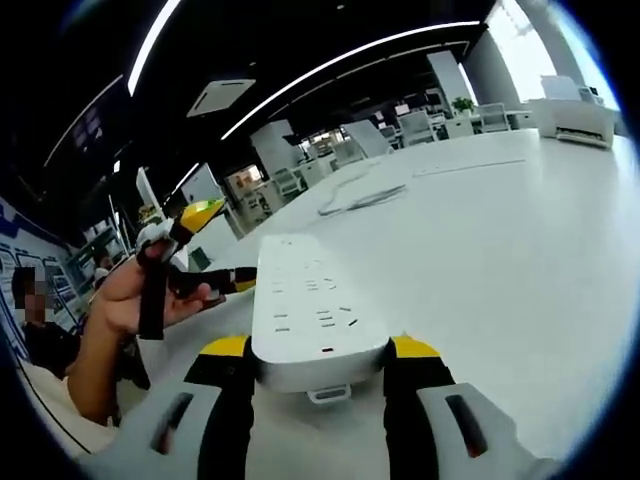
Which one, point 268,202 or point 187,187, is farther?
point 268,202

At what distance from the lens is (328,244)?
0.315 m

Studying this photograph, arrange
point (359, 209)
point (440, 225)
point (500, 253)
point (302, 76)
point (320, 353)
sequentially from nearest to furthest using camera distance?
point (320, 353), point (500, 253), point (440, 225), point (359, 209), point (302, 76)

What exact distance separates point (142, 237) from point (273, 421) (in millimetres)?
228

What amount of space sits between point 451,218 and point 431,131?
2.867 m

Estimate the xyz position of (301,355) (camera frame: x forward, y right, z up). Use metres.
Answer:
(0.082, -0.008, -0.049)

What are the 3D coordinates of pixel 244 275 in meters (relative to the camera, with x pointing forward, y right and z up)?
(0.256, -0.096, -0.041)

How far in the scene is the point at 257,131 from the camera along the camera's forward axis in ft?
19.155

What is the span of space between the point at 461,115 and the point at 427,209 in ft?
11.117

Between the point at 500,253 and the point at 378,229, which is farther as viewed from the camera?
the point at 378,229

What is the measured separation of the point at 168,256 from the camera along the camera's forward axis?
18.9cm

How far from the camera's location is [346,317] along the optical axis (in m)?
0.108

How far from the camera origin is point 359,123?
4.494 feet

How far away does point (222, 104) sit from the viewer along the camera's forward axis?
8.975ft

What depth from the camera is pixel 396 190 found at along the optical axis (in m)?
0.401

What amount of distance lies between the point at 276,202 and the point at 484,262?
14.343ft

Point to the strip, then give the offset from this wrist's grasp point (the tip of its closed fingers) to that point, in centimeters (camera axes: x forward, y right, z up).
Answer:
(312, 305), offset (-0.8, -1.5, 1.9)

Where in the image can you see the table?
(520, 240)

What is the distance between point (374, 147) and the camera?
132.0cm
